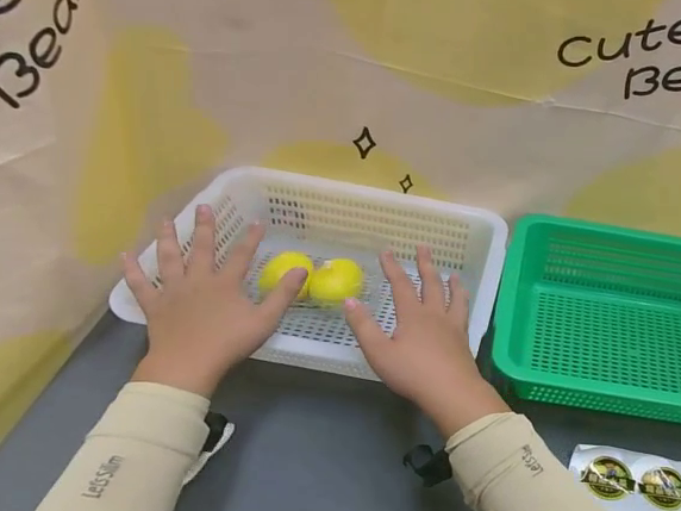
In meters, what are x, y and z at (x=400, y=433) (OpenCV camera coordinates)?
(0.053, 0.188, 0.532)

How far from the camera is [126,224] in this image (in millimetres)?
696

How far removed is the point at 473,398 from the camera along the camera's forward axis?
42.2 centimetres

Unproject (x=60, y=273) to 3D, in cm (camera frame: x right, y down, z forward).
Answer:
(-25.1, 2.3, 63.3)

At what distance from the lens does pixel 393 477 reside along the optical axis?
0.502 meters

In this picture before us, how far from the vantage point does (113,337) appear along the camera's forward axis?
72.4 centimetres

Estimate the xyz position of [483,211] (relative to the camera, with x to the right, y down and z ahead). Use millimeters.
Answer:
(169, -62, 678)

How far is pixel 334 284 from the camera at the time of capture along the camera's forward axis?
0.686 m

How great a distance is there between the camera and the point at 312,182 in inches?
28.79

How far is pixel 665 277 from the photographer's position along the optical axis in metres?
0.654

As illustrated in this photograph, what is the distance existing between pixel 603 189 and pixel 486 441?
0.400 meters

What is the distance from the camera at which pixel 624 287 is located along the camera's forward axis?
68.5 centimetres

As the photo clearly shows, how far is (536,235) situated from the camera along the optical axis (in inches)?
25.44
